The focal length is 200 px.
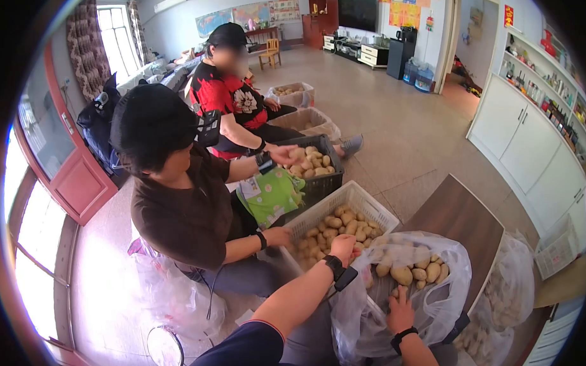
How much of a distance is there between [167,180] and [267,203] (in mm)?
450

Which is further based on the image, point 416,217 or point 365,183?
point 365,183

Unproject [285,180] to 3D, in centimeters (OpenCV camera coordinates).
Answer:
(-3.1, -0.8, 80.7)

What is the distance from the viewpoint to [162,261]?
0.735 m

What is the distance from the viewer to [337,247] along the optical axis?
0.522 metres

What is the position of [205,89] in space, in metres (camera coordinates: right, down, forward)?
(-0.430, -0.458, 0.806)

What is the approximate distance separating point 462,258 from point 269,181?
0.831m

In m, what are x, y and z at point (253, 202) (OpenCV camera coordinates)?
(-0.162, 0.079, 0.796)

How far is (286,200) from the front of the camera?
811 millimetres

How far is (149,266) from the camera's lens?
26.37 inches

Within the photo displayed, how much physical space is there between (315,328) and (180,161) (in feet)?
1.835

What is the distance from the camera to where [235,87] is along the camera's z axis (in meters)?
0.925

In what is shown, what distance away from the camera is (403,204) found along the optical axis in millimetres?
1163

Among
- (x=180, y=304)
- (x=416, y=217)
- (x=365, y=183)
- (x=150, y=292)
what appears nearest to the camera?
(x=150, y=292)

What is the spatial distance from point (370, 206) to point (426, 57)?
10.128 ft

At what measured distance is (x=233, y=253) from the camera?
0.559 meters

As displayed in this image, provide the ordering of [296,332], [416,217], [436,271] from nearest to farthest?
[296,332]
[436,271]
[416,217]

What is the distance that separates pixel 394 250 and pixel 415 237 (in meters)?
0.124

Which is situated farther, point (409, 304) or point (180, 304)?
point (180, 304)

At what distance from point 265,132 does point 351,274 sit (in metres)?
1.021

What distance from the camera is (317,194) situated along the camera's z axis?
1013 mm

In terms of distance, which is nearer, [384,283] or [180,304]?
[384,283]

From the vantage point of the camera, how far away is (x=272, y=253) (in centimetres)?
101.1
